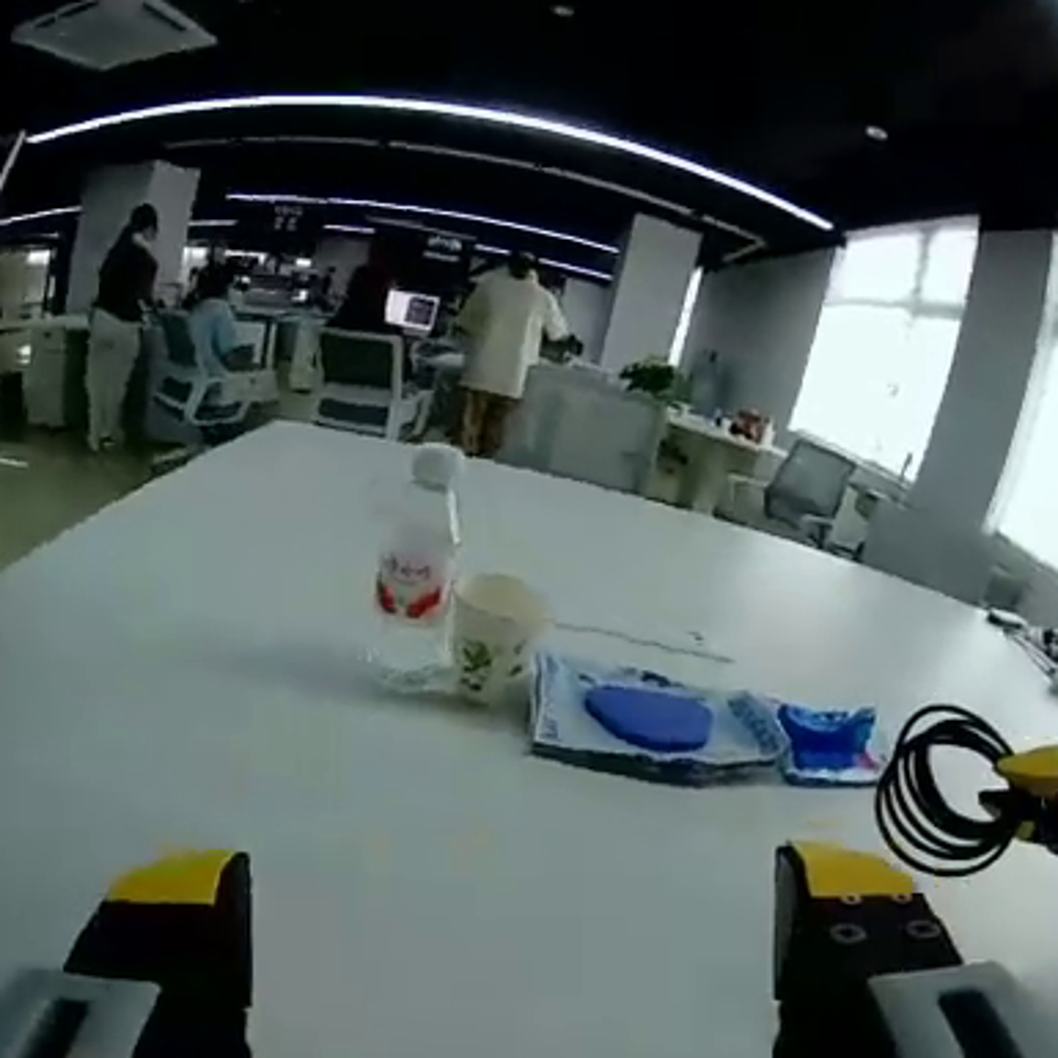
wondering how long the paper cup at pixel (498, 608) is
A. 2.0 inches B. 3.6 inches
B
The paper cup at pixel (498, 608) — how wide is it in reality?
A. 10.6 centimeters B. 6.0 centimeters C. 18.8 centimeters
B
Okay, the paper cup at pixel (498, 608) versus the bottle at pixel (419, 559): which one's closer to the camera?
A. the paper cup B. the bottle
B
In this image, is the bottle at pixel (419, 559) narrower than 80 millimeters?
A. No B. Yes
B
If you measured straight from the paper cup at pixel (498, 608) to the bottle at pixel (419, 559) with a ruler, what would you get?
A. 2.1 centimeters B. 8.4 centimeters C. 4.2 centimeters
B
